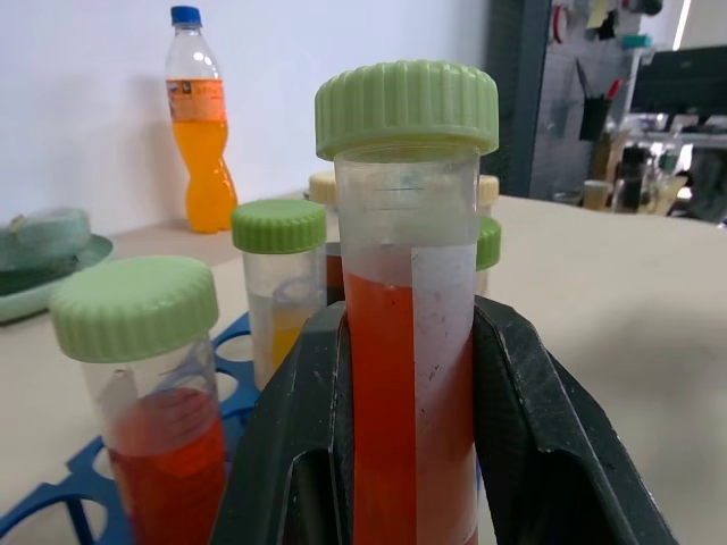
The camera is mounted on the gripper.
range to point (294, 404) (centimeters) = 6.3
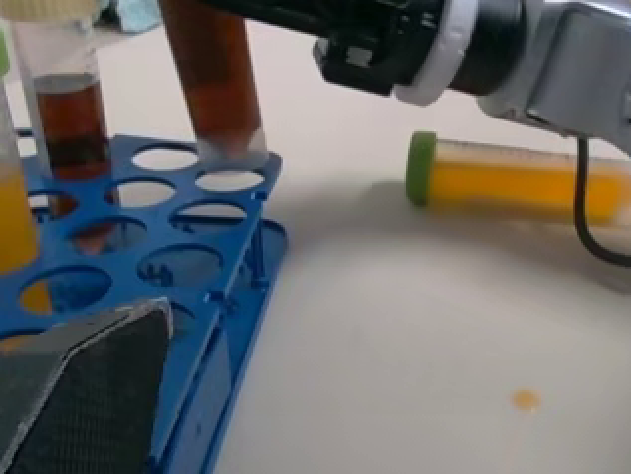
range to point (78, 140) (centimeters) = 30.7
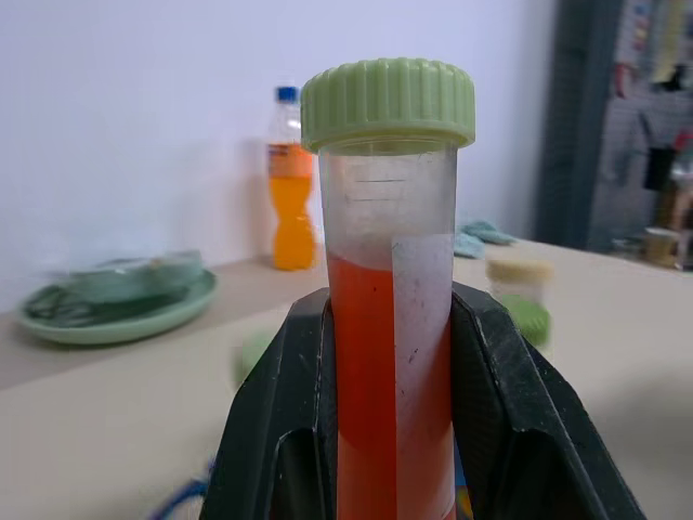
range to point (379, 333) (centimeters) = 7.8
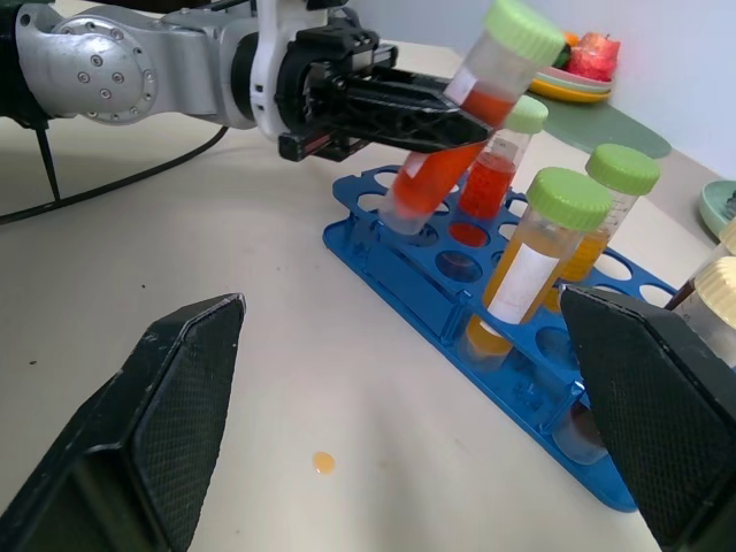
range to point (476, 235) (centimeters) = 28.5
